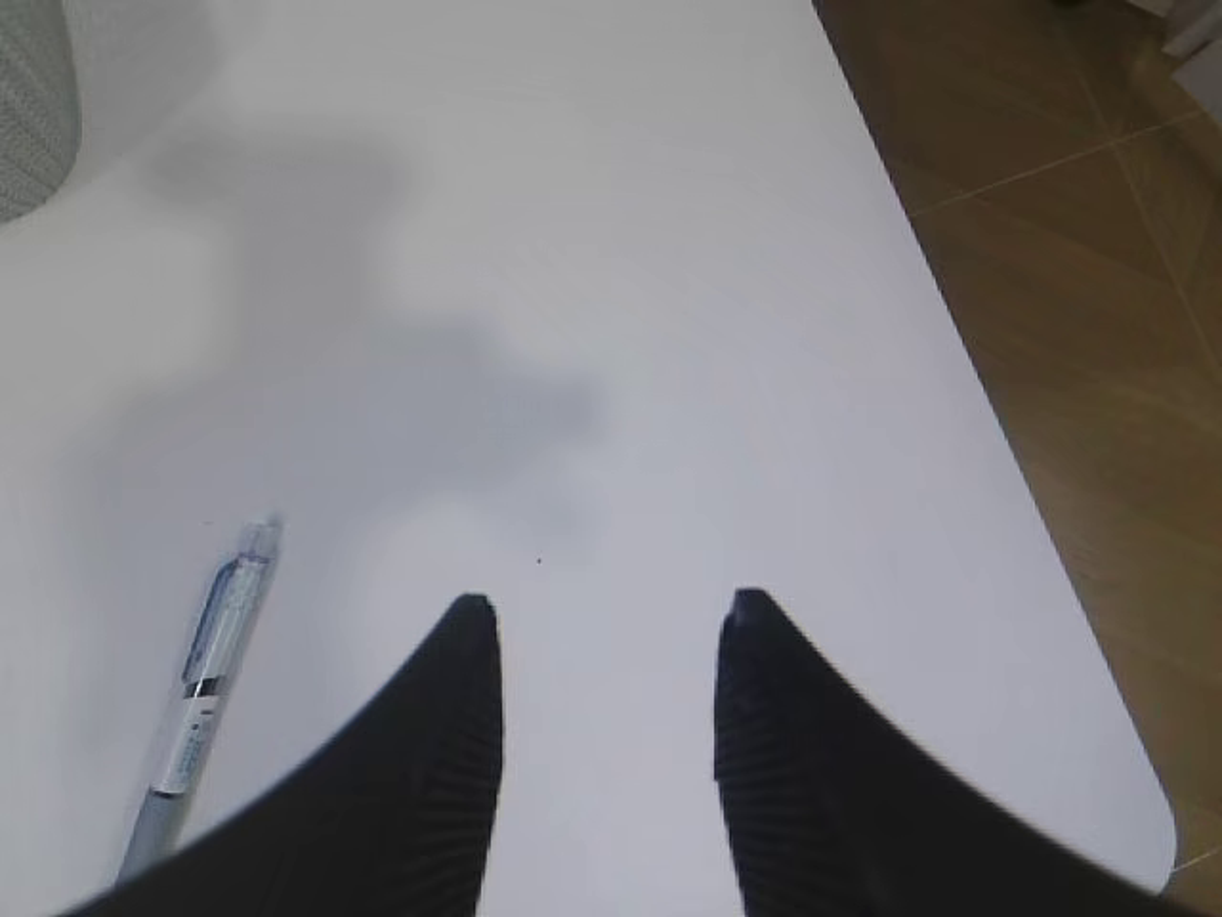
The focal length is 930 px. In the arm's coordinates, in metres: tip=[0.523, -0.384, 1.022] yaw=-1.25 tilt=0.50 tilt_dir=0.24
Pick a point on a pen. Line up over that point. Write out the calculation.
Pen: pixel (239, 583)
Going straight down, the gripper lands at: (566, 531)
Error right in the image ≈ -0.116 m
Error up in the image ≈ -0.017 m
Image right, in the arm's axes = (cos(yaw), sin(yaw)) = (cos(-1.25), sin(-1.25)) = (0.315, -0.949)
Image up, in the arm's axes = (-sin(yaw), cos(yaw)) = (0.949, 0.315)
Move = error right · image right + error up · image up = -0.116 · (0.315, -0.949) + (-0.017) · (0.949, 0.315) = (-0.053, 0.105) m
Goal = tip + move = (0.523, -0.384) + (-0.053, 0.105) = (0.470, -0.279) m
Distance to move = √((-0.053)² + 0.105²) = 0.118 m
Already lined up (within 0.02 m)? 0.118 ≥ 0.02, so no
